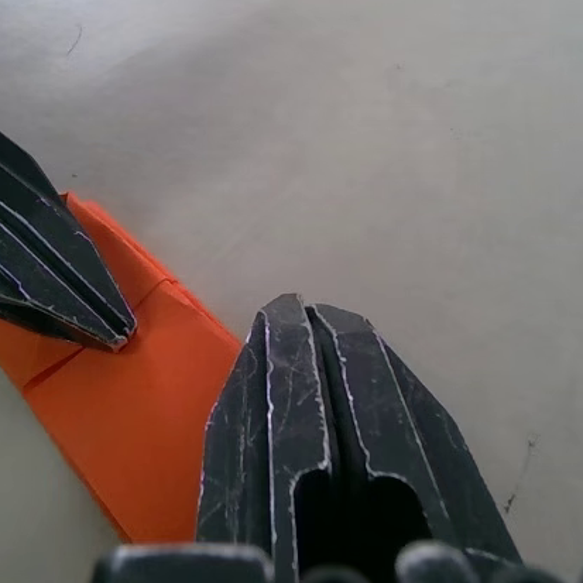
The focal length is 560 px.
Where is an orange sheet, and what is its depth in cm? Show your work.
Location: (123, 414)
Edge pixels: (55, 441), (197, 299)
Span in pixels = √((197 - 55)² + (441 - 299)²) = 201 px
Real span ≈ 3.9 cm
Distance = focal length · real span / span in pixels = 560 · 3.9 / 201 = 10.9 cm
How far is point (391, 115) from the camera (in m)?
0.158
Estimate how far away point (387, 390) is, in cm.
6.8
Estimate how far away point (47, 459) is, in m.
0.112
